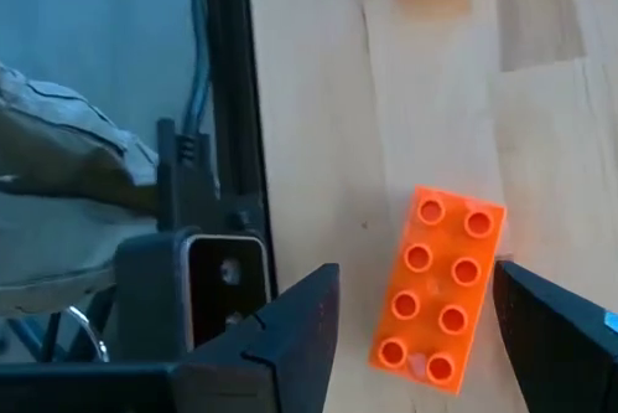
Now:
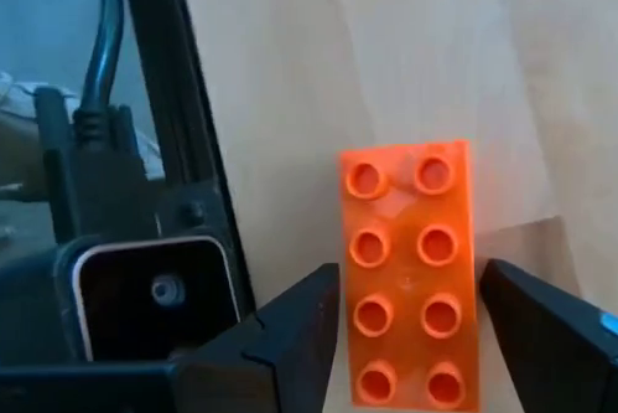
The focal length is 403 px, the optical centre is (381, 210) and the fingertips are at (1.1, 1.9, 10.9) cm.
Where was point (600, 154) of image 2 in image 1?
[543, 212]
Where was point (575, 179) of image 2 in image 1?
[525, 227]
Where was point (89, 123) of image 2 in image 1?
[185, 146]
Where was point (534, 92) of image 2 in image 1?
[503, 163]
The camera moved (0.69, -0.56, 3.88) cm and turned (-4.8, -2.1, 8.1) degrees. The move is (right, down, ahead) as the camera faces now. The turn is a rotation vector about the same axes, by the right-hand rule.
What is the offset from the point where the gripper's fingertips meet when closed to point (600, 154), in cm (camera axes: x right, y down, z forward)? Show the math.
In image 1: (543, 212)
Lens distortion: small
Without the rotation = (543, 212) rotated by (4.8, 2.1, -8.1) degrees = (558, 154)
Shift in x = 558 − 600 = -42 px
Pixels from centre = 558 − 381 = 177 px
Depth = (focal length × move right − pixels from centre × move ahead) ÷ shift = (403 × 0.69 − 177 × 3.88) ÷ (-42) = (278.07 − 686.76) ÷ (-42) = -408.69 ÷ (-42) = 9.7 cm
Right of the camera = (x − centre x) × depth ÷ focal length = (600 − 381) × 9.7 ÷ 403 = 5.3 cm
Down from the camera = (y − centre y) × depth ÷ focal length = (154 − 210) × 9.7 ÷ 403 = -1.3 cm
From the fingertips = (right, down, depth) − fingertips = (5.3, -1.3, 9.7) − (1.1, 1.9, 10.9) = (4.2, -3.2, -1.2) cm
Between the fingers? no
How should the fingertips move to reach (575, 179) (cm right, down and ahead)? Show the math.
In image 1: (525, 227)
Lens distortion: small
Without the rotation = (525, 227) rotated by (4.8, 2.1, -8.1) degrees = (541, 171)
Shift in x = 541 − 575 = -34 px
Pixels from centre = 541 − 381 = 160 px
Depth = (focal length × move right − pixels from centre × move ahead) ÷ shift = (403 × 0.69 − 160 × 3.88) ÷ (-34) = (278.07 − 620.8) ÷ (-34) = -342.73 ÷ (-34) = 10.1 cm
Right of the camera = (x − centre x) × depth ÷ focal length = (575 − 381) × 10.1 ÷ 403 = 4.9 cm
Down from the camera = (y − centre y) × depth ÷ focal length = (179 − 210) × 10.1 ÷ 403 = -0.8 cm
From the fingertips = (right, down, depth) − fingertips = (4.9, -0.8, 10.1) − (1.1, 1.9, 10.9) = (3.8, -2.7, -0.8) cm
Between the fingers? no
